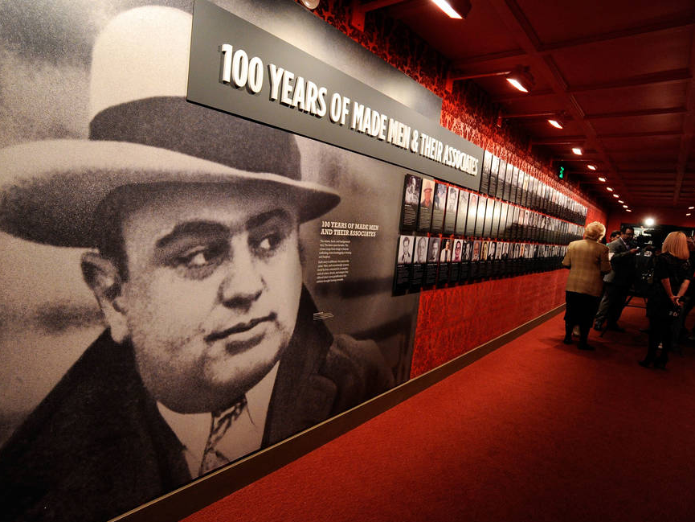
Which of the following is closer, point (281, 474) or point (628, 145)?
point (281, 474)

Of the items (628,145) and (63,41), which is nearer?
(63,41)

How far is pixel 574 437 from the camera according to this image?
338 centimetres

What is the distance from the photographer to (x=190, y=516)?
2030 millimetres

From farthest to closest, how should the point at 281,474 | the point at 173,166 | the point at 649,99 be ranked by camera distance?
1. the point at 649,99
2. the point at 281,474
3. the point at 173,166

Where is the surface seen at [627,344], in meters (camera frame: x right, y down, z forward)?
(4.35, 1.31, 6.67)

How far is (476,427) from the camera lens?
3367mm

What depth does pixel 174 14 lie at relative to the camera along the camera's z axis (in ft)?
5.50

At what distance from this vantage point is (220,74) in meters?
1.86

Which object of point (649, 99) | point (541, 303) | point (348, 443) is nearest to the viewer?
point (348, 443)

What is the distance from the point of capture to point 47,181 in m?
1.39

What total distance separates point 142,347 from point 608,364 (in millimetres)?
5717

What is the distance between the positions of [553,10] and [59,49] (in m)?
2.95

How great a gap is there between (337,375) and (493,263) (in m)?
3.05

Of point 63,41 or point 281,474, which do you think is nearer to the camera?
point 63,41

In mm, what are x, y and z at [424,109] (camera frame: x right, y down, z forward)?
(626, -1241, 3423)

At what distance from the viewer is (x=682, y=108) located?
453cm

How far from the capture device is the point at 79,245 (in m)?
1.49

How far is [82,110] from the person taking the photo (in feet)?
4.72

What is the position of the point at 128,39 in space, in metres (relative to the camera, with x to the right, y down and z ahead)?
(-0.85, -0.85, 1.54)

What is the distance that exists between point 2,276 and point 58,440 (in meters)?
0.66

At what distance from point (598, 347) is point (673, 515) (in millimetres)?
4258

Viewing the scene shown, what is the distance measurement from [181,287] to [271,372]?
0.80m
